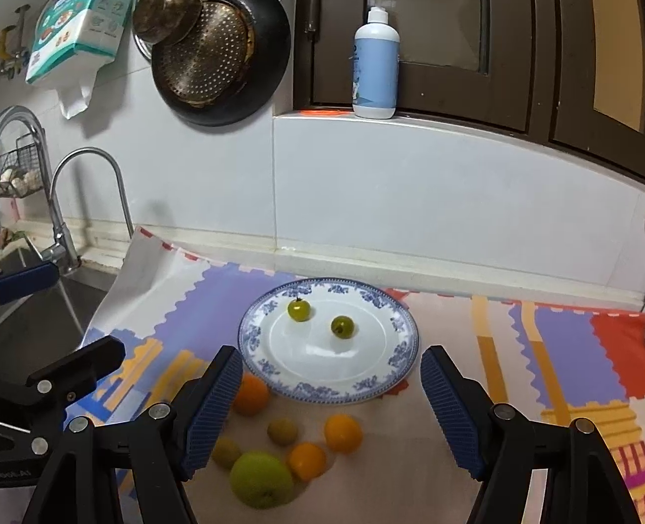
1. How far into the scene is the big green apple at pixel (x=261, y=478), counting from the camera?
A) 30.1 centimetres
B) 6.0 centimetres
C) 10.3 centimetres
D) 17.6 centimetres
D
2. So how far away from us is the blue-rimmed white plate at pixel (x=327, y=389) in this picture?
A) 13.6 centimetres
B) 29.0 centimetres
B
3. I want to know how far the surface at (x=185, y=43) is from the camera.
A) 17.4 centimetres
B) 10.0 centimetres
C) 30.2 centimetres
C
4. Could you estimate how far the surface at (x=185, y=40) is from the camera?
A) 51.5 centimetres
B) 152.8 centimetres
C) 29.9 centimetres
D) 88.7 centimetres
C
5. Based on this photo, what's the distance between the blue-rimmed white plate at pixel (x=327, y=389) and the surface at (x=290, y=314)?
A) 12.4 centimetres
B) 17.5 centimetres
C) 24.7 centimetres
A
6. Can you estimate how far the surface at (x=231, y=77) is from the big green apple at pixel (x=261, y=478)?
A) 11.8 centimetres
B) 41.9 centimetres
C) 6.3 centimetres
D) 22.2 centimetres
B
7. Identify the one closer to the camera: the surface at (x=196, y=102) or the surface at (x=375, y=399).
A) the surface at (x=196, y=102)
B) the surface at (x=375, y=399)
B
